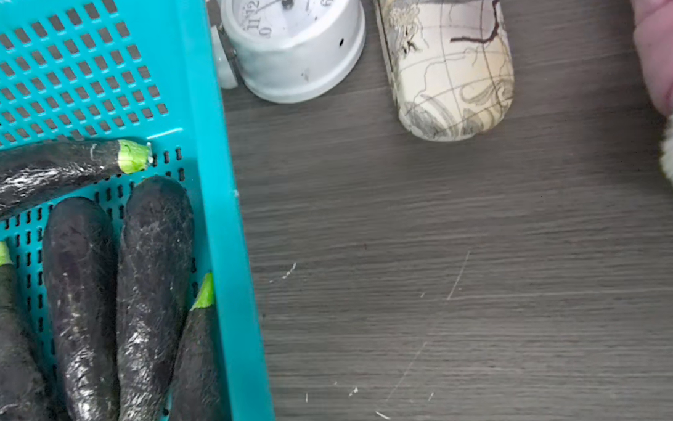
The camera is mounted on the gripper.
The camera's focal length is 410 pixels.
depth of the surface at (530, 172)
approximately 25.9 cm
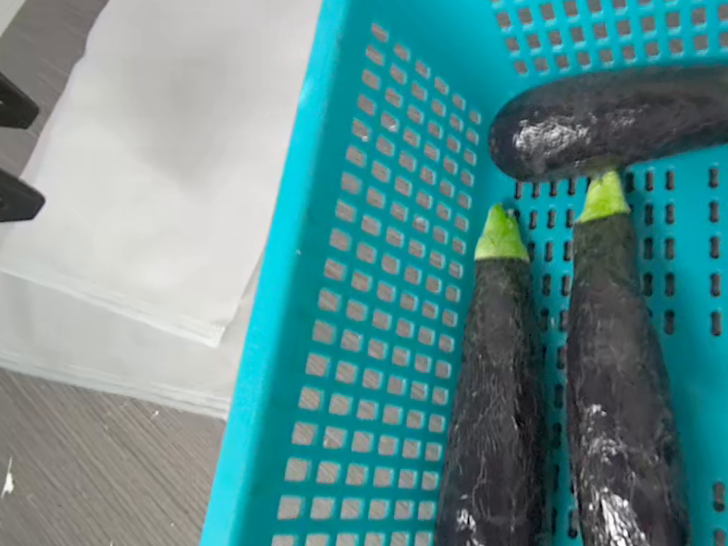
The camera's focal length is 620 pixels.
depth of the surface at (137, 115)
approximately 48.4 cm
